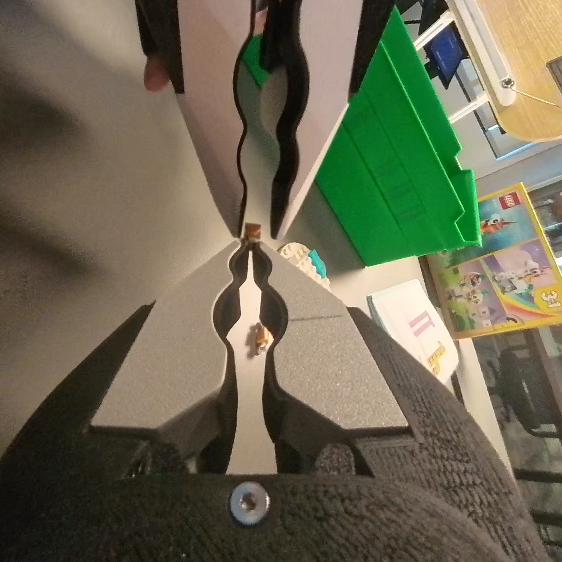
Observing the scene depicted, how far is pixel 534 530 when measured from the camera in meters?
0.06

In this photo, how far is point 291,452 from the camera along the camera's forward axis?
19.0cm

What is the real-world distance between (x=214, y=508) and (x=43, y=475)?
3.1 centimetres

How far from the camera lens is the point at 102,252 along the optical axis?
143 mm

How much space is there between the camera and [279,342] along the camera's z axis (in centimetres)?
8.4

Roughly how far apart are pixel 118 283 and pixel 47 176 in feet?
0.18

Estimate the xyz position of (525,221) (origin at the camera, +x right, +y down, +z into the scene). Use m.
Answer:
(0.324, -0.081, 0.475)

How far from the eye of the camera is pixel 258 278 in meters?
0.13

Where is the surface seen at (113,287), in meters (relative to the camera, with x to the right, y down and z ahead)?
(-0.076, 0.003, 0.142)

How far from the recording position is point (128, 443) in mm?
61

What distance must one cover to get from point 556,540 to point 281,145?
4.96 m

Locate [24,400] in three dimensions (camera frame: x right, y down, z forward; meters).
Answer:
(-0.089, 0.041, 0.107)

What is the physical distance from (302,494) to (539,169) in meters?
5.69

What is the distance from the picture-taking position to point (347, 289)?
1.030ft

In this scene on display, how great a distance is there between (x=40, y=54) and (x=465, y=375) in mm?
580

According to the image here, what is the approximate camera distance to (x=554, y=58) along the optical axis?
1.376 ft

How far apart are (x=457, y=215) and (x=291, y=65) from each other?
0.21 m

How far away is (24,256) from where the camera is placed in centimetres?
11.9
